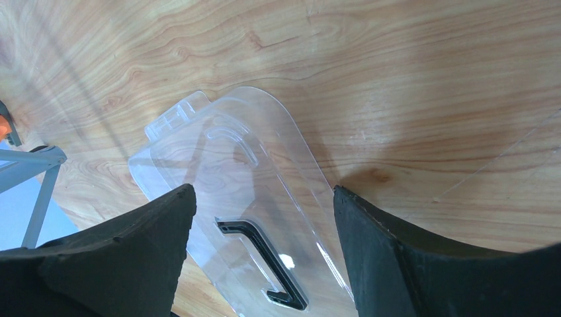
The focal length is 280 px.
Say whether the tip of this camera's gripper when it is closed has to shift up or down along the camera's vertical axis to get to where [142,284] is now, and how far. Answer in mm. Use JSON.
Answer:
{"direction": "down", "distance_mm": 23}

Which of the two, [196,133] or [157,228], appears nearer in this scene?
[157,228]

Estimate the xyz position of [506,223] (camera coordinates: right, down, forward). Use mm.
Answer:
(89, 26, 110)

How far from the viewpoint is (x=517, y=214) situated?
0.105 meters

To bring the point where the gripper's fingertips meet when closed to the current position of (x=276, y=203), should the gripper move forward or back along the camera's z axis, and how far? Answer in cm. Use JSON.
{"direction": "forward", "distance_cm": 3.5}

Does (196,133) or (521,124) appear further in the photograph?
(196,133)

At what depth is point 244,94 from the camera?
0.491ft

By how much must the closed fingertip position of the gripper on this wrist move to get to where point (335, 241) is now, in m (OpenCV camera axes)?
(0.041, 0.034, 0.024)

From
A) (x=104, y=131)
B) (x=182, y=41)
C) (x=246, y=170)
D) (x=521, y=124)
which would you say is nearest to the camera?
(x=521, y=124)

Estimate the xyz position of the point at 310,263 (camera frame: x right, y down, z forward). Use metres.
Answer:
(0.023, 0.075, 0.200)

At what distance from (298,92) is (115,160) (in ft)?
0.860

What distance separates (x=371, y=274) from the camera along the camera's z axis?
97 mm

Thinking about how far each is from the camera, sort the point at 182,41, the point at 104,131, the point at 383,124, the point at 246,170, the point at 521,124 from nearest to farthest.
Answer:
the point at 521,124, the point at 383,124, the point at 182,41, the point at 246,170, the point at 104,131

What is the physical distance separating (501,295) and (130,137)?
27.4 cm

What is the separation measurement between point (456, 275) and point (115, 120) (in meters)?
0.278

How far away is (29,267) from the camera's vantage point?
50mm

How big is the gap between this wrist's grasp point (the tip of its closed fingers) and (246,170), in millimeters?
38

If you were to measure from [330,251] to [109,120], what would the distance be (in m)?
0.228

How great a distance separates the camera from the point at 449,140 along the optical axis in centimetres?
10.5

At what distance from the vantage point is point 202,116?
0.581 feet

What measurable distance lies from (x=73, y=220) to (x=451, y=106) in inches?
32.78

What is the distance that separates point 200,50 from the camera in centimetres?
15.0

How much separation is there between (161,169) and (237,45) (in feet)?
0.490

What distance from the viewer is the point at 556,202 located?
0.096 meters

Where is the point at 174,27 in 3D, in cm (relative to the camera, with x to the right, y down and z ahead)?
(-5.5, -7.0, 15.1)

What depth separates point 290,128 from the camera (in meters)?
0.145

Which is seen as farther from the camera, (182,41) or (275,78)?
(182,41)
